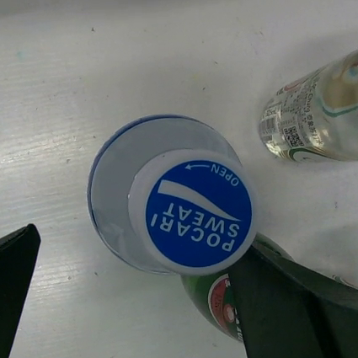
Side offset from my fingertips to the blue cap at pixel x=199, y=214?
Right 1.9 centimeters
